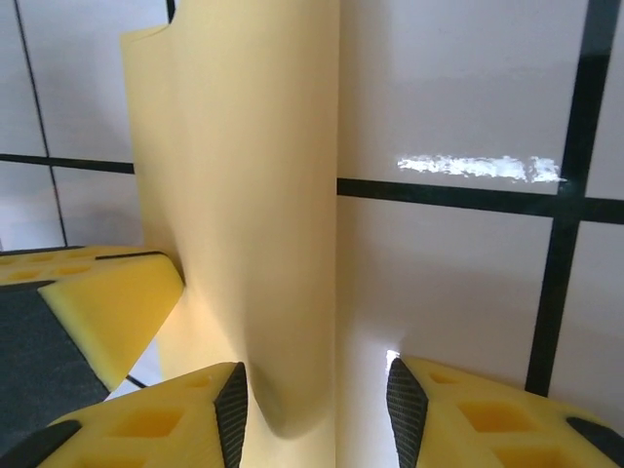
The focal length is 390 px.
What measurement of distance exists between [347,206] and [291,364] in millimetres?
43

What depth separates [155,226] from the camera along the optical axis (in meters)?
0.137

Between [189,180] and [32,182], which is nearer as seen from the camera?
[189,180]

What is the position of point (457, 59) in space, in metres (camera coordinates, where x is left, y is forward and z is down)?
(-0.026, 0.068, -0.032)

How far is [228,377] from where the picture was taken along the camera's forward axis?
0.081 m

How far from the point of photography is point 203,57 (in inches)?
3.68

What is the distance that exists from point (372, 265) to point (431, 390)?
2.9cm

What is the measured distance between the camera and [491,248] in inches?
2.87

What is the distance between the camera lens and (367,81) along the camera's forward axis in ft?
0.259

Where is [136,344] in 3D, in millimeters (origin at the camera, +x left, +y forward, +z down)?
(52, 113, 32)

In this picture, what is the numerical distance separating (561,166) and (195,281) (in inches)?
4.05

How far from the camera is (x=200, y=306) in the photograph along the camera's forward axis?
0.126m

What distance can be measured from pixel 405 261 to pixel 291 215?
0.089 ft

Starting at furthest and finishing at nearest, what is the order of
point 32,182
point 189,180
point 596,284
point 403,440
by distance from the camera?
point 32,182 → point 189,180 → point 403,440 → point 596,284

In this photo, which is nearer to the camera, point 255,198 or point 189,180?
point 255,198

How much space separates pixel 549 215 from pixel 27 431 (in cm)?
13.3

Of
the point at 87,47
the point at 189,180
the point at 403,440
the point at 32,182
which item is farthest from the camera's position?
the point at 32,182

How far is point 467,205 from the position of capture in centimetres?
7.3

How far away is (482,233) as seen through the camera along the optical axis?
0.240 ft

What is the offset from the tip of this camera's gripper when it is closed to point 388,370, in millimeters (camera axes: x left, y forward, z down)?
(-17, 1, -2)

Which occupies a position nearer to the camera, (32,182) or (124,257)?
(124,257)

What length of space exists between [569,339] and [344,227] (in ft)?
0.162

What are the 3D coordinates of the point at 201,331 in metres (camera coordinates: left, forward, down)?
(0.037, 0.130, 0.032)

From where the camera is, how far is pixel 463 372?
0.260 ft

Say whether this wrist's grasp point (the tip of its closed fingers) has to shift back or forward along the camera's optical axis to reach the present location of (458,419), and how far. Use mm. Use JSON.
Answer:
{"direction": "back", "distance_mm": 30}

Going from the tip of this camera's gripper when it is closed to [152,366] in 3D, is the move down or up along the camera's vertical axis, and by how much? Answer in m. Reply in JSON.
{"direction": "down", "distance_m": 0.021}

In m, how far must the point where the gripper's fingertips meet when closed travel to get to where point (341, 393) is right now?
0.015
